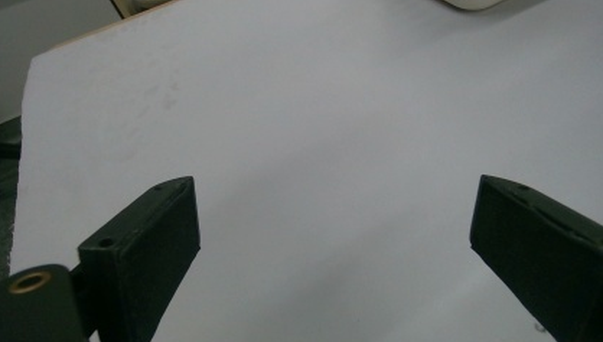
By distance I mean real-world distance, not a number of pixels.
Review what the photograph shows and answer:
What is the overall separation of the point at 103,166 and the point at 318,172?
6.11 inches

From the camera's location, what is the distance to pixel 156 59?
0.30 m

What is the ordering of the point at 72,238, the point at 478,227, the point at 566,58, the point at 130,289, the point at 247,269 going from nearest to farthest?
the point at 130,289 < the point at 478,227 < the point at 247,269 < the point at 72,238 < the point at 566,58

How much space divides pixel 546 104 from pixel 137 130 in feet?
0.93

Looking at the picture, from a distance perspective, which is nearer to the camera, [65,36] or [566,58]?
[566,58]

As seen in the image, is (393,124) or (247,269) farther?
(393,124)

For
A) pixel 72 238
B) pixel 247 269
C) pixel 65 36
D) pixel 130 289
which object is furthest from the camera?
pixel 65 36

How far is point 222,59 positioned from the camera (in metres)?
0.28

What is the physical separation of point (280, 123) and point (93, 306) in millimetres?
173

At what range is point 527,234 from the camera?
7.5 cm

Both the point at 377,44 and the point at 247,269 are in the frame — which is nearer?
the point at 247,269

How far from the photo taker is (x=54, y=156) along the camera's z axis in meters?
0.24

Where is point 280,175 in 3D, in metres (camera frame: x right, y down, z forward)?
(-0.013, 0.003, 0.194)

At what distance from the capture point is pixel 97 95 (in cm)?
27.6

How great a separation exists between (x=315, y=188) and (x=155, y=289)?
12.3cm

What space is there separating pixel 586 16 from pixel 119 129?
14.59 inches

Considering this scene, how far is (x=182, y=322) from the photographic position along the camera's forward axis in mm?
150

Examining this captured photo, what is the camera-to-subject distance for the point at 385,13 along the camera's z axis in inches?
11.13

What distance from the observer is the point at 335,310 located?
5.63 inches

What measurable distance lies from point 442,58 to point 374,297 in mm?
185

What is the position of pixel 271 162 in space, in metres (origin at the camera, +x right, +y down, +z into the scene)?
(-0.019, -0.006, 0.201)

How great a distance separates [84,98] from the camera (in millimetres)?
277

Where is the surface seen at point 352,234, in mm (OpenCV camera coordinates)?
(27, 33, 164)
